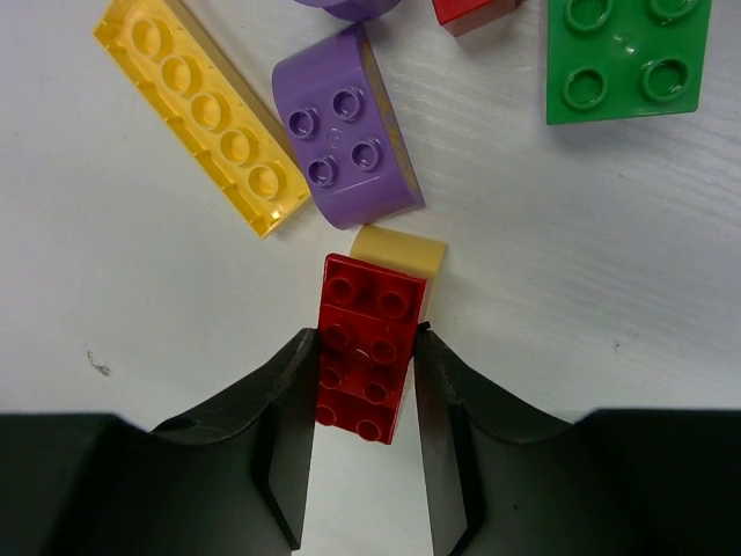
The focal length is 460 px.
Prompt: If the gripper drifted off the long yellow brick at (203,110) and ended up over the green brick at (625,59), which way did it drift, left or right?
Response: right

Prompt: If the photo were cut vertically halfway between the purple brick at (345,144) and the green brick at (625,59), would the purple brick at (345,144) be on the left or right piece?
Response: left

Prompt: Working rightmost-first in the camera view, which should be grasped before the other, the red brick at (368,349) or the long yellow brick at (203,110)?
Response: the red brick

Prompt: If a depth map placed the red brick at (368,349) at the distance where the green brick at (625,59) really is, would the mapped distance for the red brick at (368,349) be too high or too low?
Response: too low

